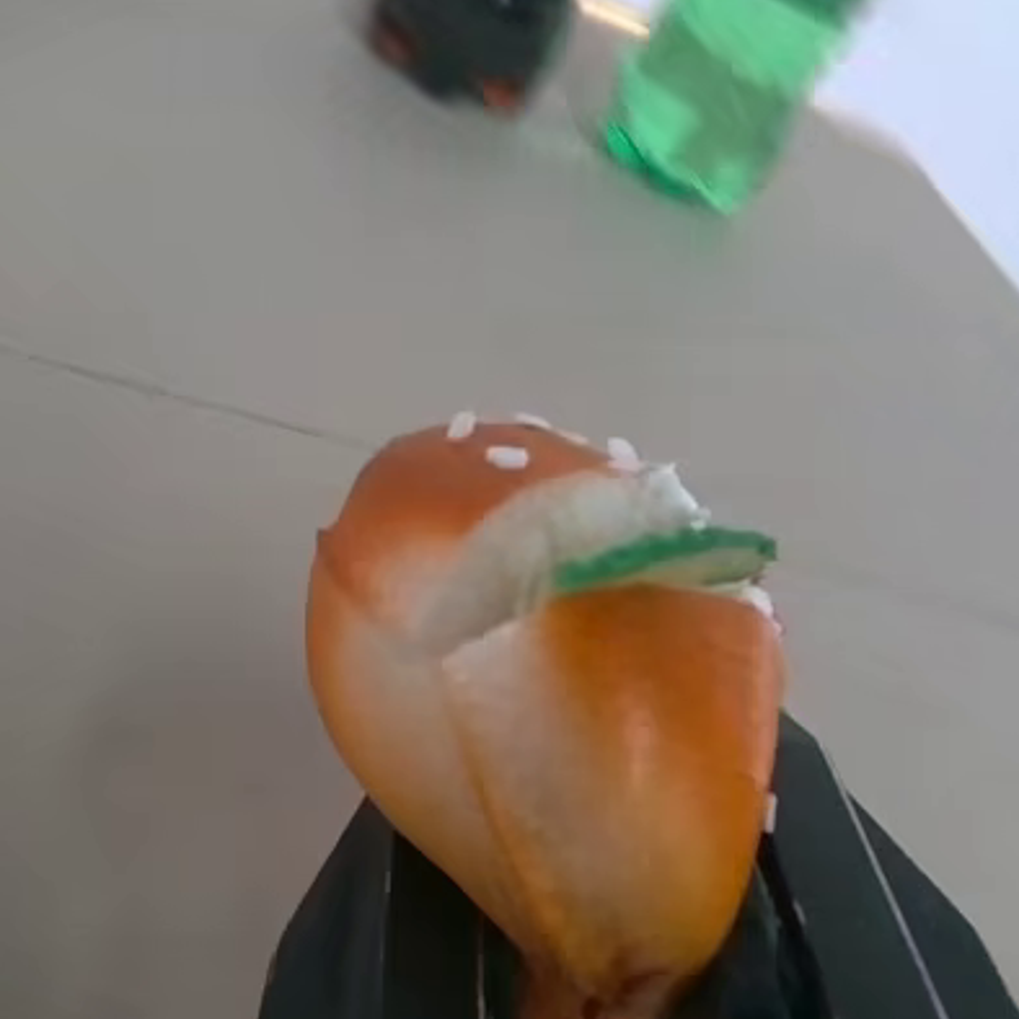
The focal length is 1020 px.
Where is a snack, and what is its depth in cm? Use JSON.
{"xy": [544, 655], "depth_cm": 6.0}
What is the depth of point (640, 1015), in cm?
6.1
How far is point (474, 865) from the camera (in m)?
0.061
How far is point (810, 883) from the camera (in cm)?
6.2
